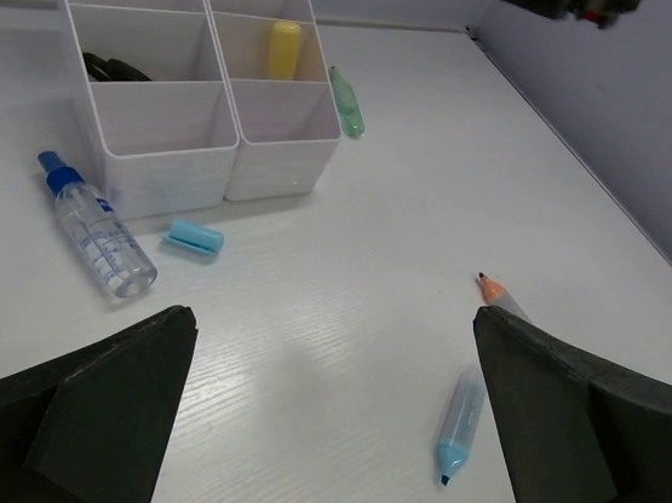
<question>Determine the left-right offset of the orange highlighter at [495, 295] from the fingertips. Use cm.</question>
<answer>right by 14.3 centimeters</answer>
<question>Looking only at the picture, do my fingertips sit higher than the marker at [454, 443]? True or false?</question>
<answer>true</answer>
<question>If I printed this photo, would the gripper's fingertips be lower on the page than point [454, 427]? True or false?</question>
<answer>false</answer>
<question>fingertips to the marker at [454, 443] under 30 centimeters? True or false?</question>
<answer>true</answer>
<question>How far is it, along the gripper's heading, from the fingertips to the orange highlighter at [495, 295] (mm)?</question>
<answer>178 millimeters</answer>
